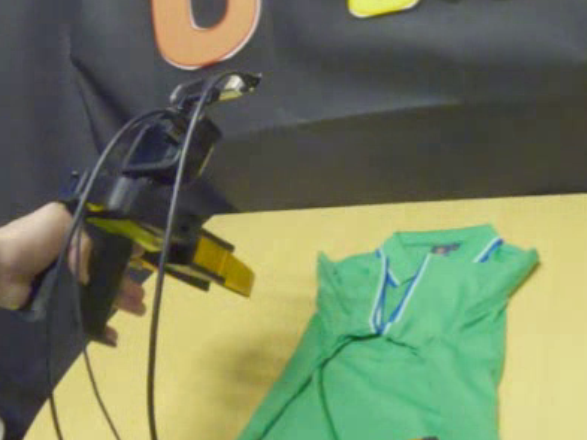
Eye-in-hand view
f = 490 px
the shirt at 417,406 z distance from camera	402mm
the spot at 294,217 observed depth	924mm
the spot at 342,66 depth value	725mm
